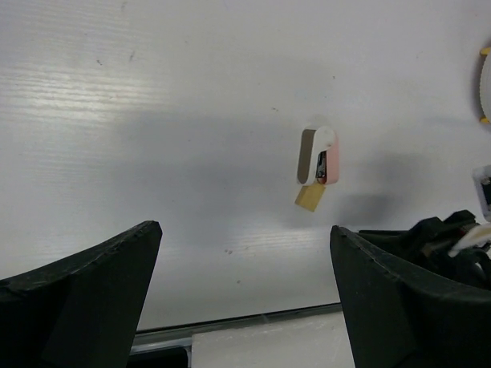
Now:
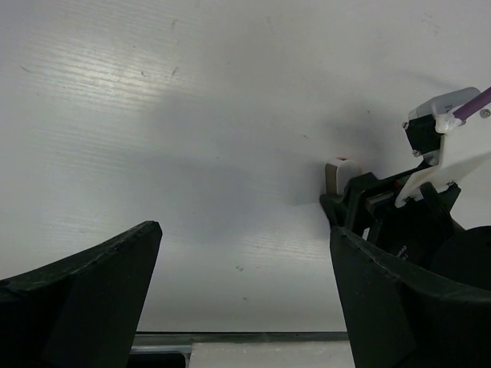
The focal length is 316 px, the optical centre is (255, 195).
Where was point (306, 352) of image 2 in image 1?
[307, 327]
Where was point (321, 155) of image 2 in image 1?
[294, 127]
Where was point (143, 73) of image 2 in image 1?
[99, 61]
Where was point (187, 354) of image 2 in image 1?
[188, 347]
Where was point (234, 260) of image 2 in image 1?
[222, 244]
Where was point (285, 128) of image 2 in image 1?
[253, 103]
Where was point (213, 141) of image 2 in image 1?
[183, 124]
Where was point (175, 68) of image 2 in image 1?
[132, 53]
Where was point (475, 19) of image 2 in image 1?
out of view
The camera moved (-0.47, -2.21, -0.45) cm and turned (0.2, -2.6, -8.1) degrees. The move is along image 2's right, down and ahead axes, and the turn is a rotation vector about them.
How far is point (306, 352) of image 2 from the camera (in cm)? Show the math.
In image 1: (307, 327)
Lens distortion: small
Corrected for the turn = (307, 327) rotated by (-0.2, 2.6, 8.1) degrees = (302, 336)
Parallax in y = 336 - 352 = -16 px
Pixels from centre = 336 - 195 = 141 px
Depth = (focal length * move down - pixels from centre * move ahead) / parallax = (316 * (-2.21) - 141 * (-0.45)) / (-16) = (-698.36 - (-63.45)) / (-16) = -634.91 / (-16) = 39.7 cm
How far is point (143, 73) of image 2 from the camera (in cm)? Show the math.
In image 1: (99, 61)
Lens distortion: small
Corrected for the turn = (99, 61) rotated by (-0.2, 2.6, 8.1) degrees = (136, 46)
Parallax in y = 46 - 73 = -27 px
Pixels from centre = 46 - 195 = -149 px
Depth = (focal length * move down - pixels from centre * move ahead) / parallax = (316 * (-2.21) - (-149) * (-0.45)) / (-27) = (-698.36 - 67.05) / (-27) = -765.41 / (-27) = 28.3 cm
